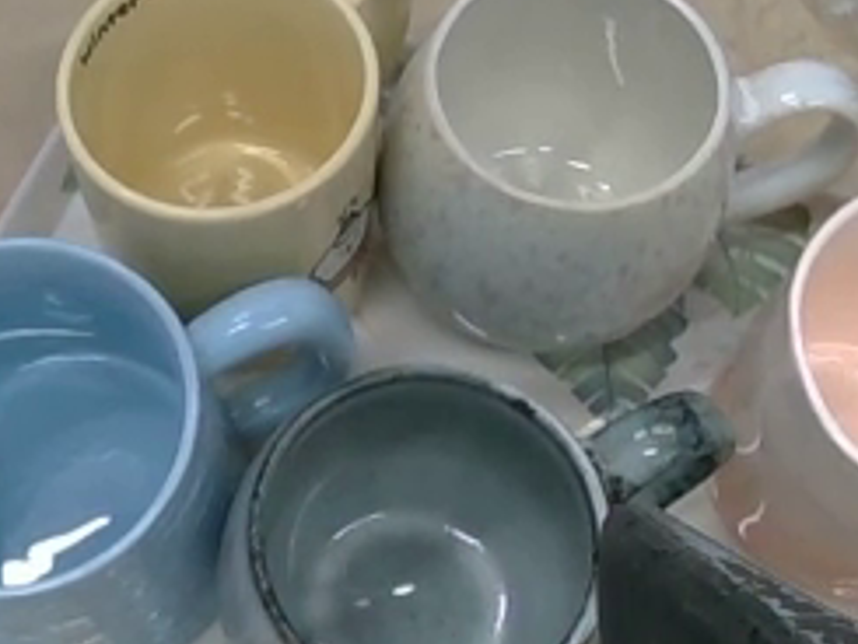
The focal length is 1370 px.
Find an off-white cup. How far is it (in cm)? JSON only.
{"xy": [222, 75], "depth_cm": 38.4}
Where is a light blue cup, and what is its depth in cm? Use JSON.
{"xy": [29, 432], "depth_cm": 38.6}
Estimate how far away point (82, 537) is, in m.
0.387
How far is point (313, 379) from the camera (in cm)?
34.7
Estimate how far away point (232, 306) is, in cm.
33.2
